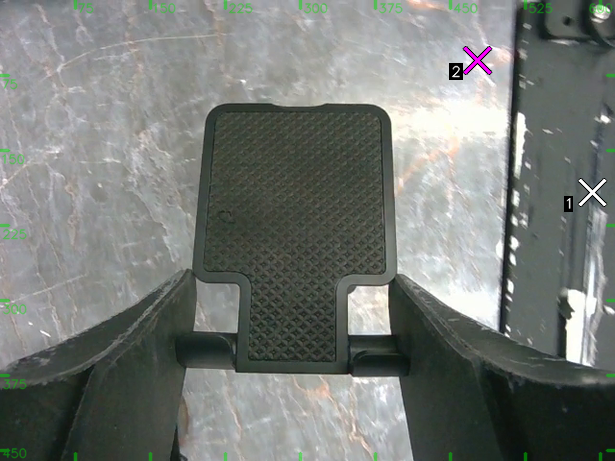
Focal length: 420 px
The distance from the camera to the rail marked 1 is 309mm.
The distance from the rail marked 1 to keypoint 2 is 131mm.
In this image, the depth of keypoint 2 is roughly 299mm.
